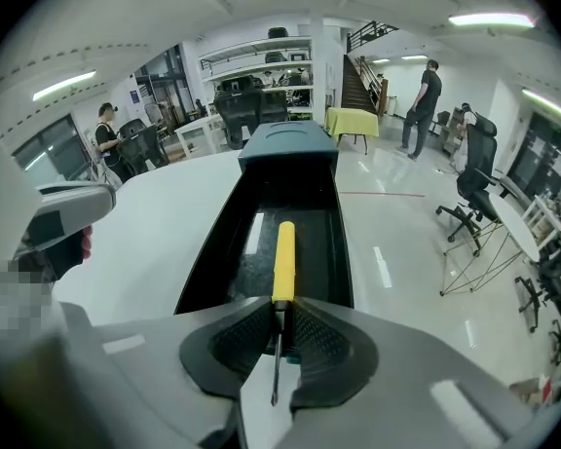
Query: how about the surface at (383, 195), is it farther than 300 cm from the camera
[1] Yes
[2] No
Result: 2
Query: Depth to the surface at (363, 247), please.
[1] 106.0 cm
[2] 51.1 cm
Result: 1
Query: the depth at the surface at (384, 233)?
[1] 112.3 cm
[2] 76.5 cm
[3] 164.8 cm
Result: 1
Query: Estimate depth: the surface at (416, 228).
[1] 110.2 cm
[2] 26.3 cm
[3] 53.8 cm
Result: 1
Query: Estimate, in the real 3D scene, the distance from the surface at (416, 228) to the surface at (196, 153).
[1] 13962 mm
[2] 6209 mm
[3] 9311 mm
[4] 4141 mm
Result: 4
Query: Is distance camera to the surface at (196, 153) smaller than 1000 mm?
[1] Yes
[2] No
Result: 2
